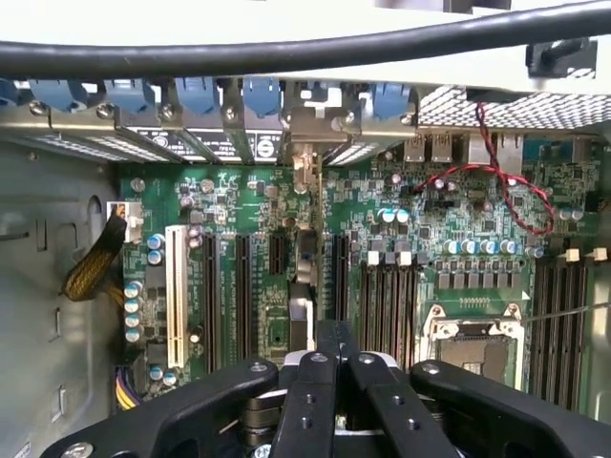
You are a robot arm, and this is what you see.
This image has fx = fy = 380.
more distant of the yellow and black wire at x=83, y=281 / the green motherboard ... the green motherboard
